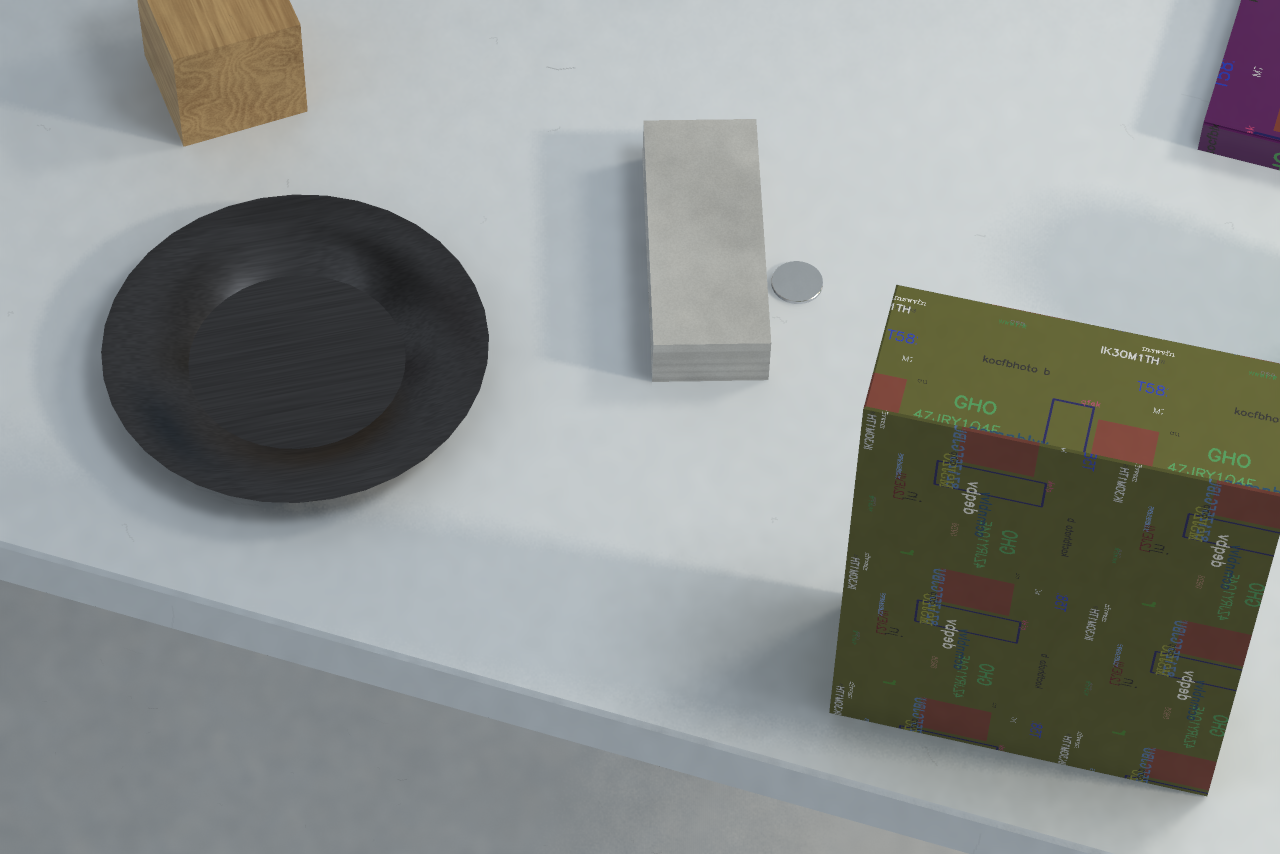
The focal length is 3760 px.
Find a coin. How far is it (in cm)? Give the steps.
Position in the image: (797, 282)
Opposite edges: (771, 282), (822, 282)
Apparent size = 822 - 771 = 51 px
Real size: about 2.2 cm
Distance from the camera = focal length * real size / apparent size = 3760 * 2.2 / 51 = 162.2 cm
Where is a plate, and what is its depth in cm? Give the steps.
Position in the image: (295, 348)
Opposite edges: (102, 349), (487, 349)
Apparent size = 487 - 102 = 385 px
Real size: about 16.5 cm
Distance from the camera = focal length * real size / apparent size = 3760 * 16.5 / 385 = 161.1 cm
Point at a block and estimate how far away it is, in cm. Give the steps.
Position in the image: (705, 251)
Opposite edges: (647, 252), (764, 247)
Apparent size = sqrt((764 - 647)^2 + (252 - 247)^2) = 117 px
Real size: about 5.1 cm
Distance from the camera = focal length * real size / apparent size = 3760 * 5.1 / 117 = 163.9 cm
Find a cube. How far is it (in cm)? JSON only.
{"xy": [224, 63], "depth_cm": 166.2}
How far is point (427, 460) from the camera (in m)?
1.60
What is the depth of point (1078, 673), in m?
1.46
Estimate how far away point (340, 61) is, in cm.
172.7
